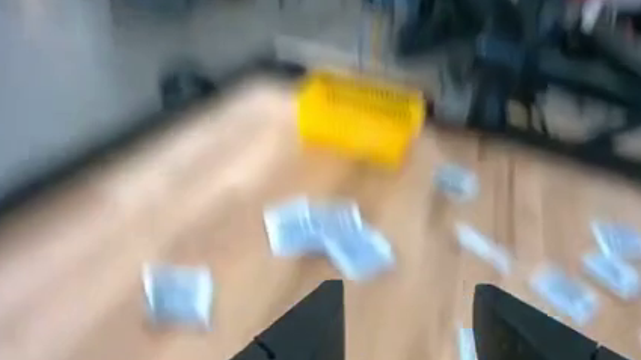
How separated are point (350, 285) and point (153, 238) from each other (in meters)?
0.168

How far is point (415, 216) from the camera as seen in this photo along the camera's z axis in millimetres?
493

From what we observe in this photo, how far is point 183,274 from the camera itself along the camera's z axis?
387 millimetres

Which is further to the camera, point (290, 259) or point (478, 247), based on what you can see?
point (478, 247)

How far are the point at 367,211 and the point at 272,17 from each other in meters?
2.837

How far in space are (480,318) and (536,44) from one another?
672 millimetres

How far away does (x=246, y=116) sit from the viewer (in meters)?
0.616

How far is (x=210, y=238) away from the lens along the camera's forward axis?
427 millimetres

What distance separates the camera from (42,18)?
270.2 centimetres

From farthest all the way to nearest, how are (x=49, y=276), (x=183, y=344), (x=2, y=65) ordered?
(x=2, y=65) > (x=49, y=276) > (x=183, y=344)

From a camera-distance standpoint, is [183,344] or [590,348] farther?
[183,344]

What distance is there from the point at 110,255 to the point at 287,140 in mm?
251

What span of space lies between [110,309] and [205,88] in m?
0.367

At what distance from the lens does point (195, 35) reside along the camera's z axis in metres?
2.754

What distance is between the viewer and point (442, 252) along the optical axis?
44.6cm

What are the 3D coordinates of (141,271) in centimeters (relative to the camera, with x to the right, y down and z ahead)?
(-13.6, 7.1, 38.5)

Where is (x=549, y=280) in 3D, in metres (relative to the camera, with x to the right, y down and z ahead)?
(0.217, 0.095, 0.437)

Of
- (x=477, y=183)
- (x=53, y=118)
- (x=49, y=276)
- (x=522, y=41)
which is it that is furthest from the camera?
(x=53, y=118)

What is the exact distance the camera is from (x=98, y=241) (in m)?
0.407

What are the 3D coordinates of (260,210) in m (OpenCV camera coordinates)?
(-0.056, 0.029, 0.470)

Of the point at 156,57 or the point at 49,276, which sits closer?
the point at 49,276

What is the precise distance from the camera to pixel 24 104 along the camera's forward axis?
6.691 ft
